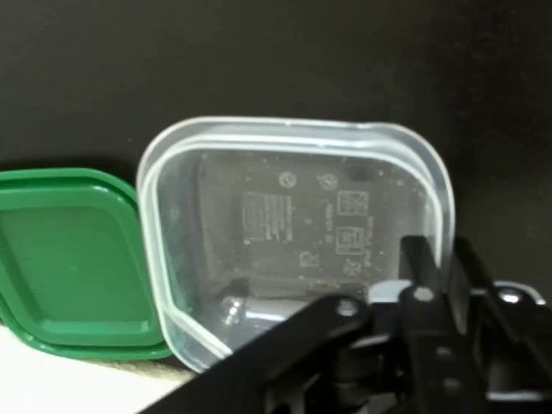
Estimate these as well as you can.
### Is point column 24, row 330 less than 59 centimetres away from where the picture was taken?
yep

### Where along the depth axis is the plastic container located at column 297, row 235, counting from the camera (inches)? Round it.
8 inches

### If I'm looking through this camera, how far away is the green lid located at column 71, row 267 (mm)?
231 millimetres

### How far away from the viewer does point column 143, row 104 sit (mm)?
194 millimetres

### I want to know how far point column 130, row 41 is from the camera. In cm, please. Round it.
18 centimetres

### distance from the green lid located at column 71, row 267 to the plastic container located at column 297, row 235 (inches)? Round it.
4 inches

